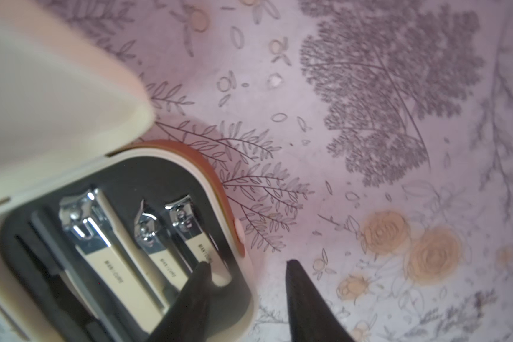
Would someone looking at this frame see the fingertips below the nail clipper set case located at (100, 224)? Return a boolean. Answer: True.
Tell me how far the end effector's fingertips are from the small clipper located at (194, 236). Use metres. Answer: That's about 0.031 m.
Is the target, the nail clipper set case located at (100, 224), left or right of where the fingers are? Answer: Left for the nail clipper set case located at (100, 224).
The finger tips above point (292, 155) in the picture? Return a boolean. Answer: False.
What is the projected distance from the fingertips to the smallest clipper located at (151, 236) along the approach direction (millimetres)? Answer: Approximately 7 mm.
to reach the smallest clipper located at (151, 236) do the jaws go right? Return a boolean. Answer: false
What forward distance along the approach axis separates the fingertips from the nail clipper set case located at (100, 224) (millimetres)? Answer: The nail clipper set case located at (100, 224): 6 mm.
